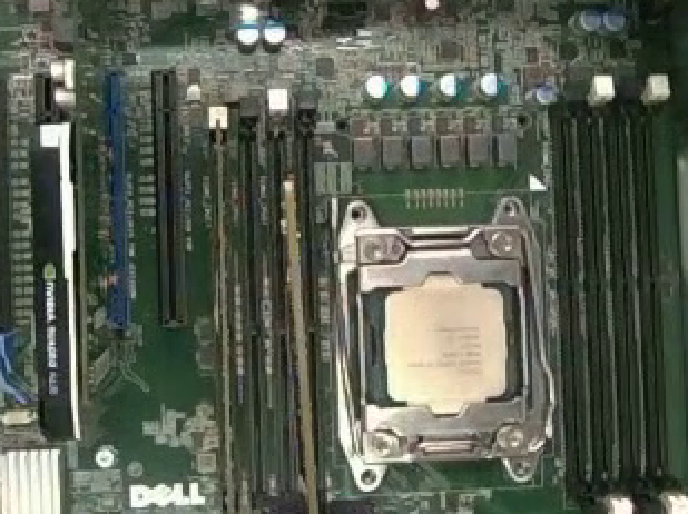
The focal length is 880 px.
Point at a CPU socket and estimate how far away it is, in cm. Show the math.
Location: (439, 346)
Edges: (434, 227), (449, 460)
Span in pixels = sqrt((449 - 434)^2 + (460 - 227)^2) = 233 px
True span: about 8.3 cm
Depth = focal length * true span / span in pixels = 880 * 8.3 / 233 = 31.3 cm
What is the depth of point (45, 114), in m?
0.31
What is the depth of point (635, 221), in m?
0.32
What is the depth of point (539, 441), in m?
0.31
